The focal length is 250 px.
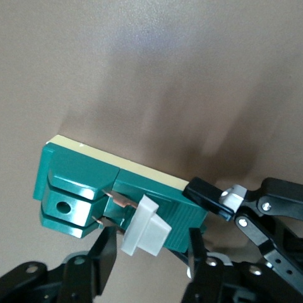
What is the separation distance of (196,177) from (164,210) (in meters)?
0.033

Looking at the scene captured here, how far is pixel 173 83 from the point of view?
162 mm

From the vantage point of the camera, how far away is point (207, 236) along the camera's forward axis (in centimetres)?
20.2

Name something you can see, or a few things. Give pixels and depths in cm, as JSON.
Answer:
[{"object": "switch", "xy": [118, 185], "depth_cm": 15.8}]

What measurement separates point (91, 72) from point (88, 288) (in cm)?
12.7

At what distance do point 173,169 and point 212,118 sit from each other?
0.158ft

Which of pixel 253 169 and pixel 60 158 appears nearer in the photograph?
pixel 60 158

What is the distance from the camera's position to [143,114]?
0.171 m

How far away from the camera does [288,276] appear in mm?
137

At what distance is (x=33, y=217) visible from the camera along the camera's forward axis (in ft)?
0.693

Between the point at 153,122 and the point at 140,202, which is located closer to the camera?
the point at 140,202

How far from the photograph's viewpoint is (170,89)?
0.164 m

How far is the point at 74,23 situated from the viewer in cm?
15.5

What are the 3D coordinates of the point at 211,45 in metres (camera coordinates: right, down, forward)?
(0.038, -0.067, 0.152)

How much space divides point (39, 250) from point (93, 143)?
0.118 metres

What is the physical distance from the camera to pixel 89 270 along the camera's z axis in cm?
11.2

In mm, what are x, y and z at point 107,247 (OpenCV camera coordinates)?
(-25, 55, 141)
